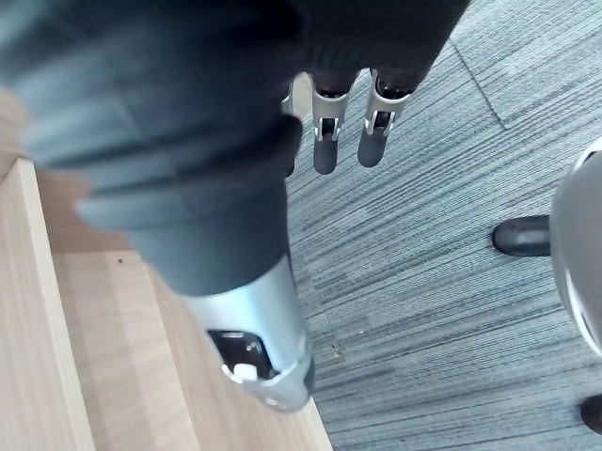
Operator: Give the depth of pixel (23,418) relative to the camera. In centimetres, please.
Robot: Roughly 38.7 cm from the viewpoint.
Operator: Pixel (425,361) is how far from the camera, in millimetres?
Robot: 561 mm.
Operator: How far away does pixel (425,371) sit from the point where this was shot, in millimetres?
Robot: Its depth is about 561 mm.
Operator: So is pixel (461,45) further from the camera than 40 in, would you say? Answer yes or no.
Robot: No.
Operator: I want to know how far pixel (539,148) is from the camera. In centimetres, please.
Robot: That's 47.7 cm.
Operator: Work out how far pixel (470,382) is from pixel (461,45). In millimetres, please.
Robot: Somewhere around 630 mm.
